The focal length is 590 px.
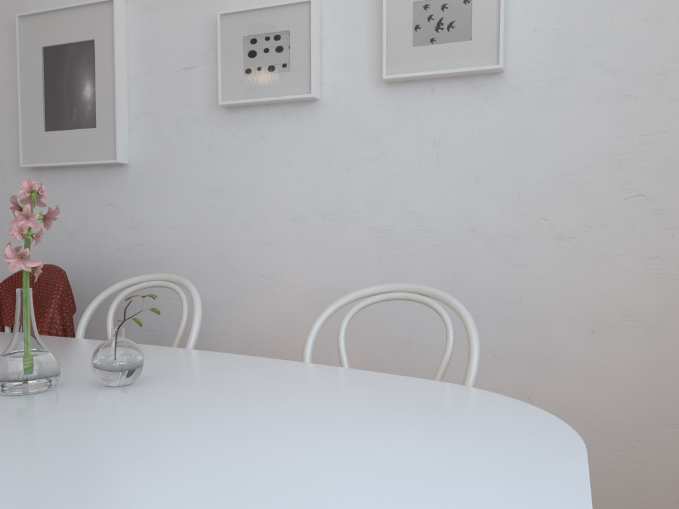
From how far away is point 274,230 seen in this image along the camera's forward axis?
5.78 ft

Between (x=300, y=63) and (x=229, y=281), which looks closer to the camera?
(x=300, y=63)

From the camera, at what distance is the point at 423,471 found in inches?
25.3

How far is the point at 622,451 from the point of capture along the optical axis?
145cm

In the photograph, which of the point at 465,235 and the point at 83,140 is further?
the point at 83,140

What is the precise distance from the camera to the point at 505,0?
4.88ft

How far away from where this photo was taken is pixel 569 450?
2.32 ft

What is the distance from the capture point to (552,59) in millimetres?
1461

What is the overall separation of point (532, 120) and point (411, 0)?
446 mm

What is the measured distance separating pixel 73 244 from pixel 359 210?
1.05 m

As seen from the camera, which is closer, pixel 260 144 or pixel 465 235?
pixel 465 235

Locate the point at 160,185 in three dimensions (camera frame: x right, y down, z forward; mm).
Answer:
(-578, -257, 1902)

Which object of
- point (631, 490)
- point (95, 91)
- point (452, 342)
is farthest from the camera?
point (95, 91)

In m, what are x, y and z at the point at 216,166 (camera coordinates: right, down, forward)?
(-0.38, -0.30, 1.82)

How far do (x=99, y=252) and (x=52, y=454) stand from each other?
1.43m

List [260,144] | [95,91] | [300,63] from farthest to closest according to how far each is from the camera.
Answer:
[95,91]
[260,144]
[300,63]

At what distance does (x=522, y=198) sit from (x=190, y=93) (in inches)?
41.7

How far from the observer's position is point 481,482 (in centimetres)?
61

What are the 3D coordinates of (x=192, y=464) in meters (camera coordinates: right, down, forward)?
(-0.17, 0.22, 0.66)

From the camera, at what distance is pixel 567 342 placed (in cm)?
148

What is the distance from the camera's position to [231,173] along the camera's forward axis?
5.92ft

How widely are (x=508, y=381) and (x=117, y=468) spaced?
1.13 meters

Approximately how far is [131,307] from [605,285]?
1453mm
